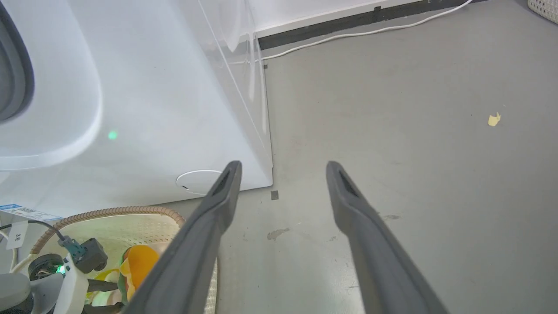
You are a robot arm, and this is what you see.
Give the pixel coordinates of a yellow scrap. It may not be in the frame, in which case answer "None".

[493, 118]

